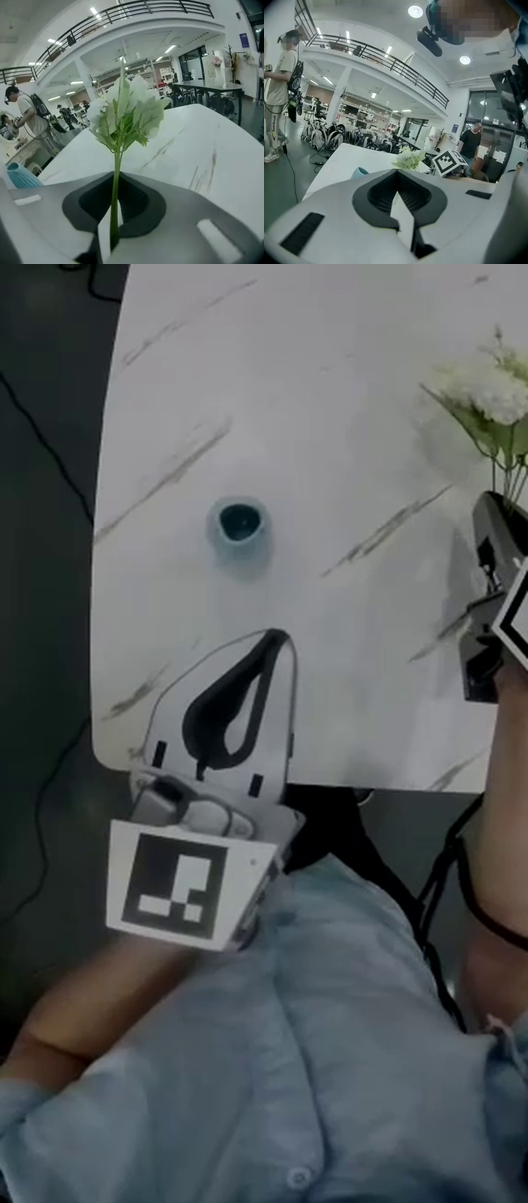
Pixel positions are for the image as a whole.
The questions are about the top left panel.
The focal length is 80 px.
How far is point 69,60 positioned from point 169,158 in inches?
137.57

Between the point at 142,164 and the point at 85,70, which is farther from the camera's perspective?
the point at 85,70

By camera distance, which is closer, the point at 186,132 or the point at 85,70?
the point at 186,132

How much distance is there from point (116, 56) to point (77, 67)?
2.050 metres

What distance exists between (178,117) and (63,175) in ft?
1.508

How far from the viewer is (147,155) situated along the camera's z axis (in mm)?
204

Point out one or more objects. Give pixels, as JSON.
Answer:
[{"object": "blooms", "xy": [126, 109]}]

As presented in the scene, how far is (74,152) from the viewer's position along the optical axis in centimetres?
29.4

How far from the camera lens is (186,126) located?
0.258 metres

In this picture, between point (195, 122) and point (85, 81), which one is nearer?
point (195, 122)

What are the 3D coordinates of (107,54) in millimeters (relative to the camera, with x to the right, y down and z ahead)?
(-847, -3030, 2532)

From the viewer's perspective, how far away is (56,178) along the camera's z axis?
7.46 inches

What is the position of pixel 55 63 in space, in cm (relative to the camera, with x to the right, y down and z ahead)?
(-251.0, -236.9, 168.7)

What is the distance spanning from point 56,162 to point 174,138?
43.0cm

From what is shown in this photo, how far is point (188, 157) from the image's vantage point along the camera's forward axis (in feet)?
0.544

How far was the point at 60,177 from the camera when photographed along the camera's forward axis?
191mm

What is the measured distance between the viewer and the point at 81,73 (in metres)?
2.009

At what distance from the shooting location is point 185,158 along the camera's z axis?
167 mm
